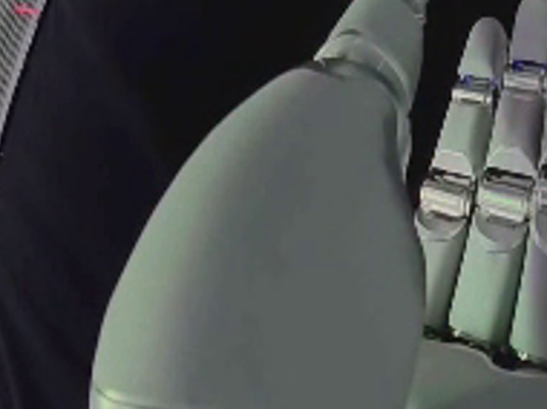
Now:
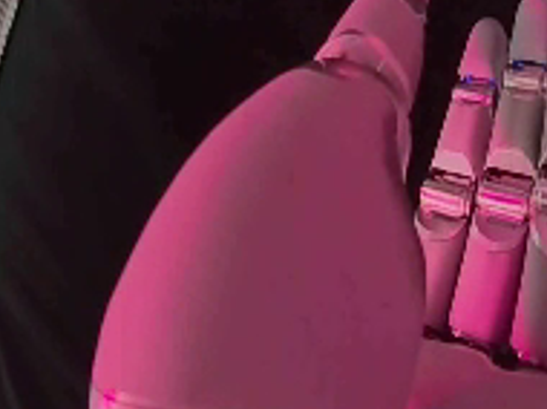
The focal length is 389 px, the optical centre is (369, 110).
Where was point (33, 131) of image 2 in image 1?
[47, 153]
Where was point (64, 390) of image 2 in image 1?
out of view
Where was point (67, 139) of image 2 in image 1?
[81, 165]
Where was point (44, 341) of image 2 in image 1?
[53, 362]
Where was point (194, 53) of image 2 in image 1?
[208, 87]
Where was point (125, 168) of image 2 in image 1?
[138, 197]
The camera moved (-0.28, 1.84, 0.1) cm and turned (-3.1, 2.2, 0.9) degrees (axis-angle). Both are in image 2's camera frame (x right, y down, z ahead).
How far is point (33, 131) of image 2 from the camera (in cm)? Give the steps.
Same point in image 1: (47, 153)
Lens distortion: too large to triangulate
Depth: about 79.4 cm
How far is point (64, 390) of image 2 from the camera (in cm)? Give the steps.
Same point in image 1: out of view, so can't triangulate
Depth: about 61.7 cm
